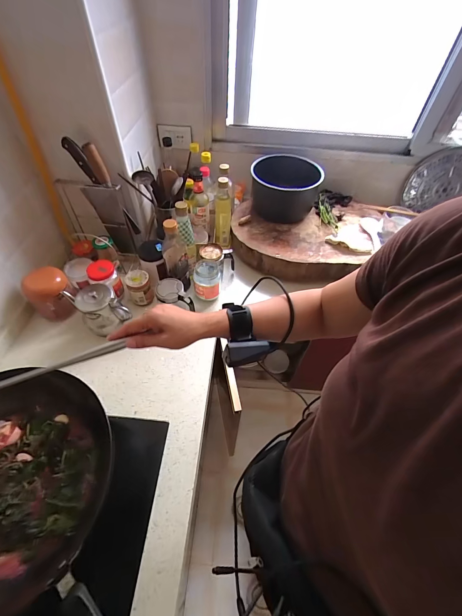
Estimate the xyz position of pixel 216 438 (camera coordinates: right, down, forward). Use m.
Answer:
(-0.067, 0.585, 1.279)

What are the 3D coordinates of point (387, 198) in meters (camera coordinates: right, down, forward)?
(0.600, -0.420, 1.092)

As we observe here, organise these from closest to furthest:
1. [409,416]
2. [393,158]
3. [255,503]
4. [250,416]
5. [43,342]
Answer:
[409,416] < [255,503] < [43,342] < [393,158] < [250,416]

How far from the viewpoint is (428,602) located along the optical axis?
176 millimetres

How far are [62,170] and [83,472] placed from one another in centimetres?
75.8

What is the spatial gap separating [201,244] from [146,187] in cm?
23.9

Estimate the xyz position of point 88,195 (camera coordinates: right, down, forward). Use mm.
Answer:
(-404, -320, 808)

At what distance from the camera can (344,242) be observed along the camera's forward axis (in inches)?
35.28

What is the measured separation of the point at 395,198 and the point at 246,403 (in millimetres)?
1086

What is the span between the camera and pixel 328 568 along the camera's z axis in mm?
335

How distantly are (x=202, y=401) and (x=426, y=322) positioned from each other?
0.572 m

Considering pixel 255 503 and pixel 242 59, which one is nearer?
pixel 255 503

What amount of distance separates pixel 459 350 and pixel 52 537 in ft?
2.037

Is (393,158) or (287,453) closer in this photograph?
(287,453)

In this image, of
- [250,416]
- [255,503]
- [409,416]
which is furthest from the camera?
[250,416]

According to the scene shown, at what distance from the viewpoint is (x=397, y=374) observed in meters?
0.220

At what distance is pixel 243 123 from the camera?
39.15 inches

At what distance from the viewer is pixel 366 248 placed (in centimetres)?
89.7

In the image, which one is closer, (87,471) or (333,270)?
(87,471)

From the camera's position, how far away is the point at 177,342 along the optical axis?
0.413 metres

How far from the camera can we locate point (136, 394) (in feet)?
2.314

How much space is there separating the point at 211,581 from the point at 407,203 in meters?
1.564

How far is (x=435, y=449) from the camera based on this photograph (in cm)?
18.2
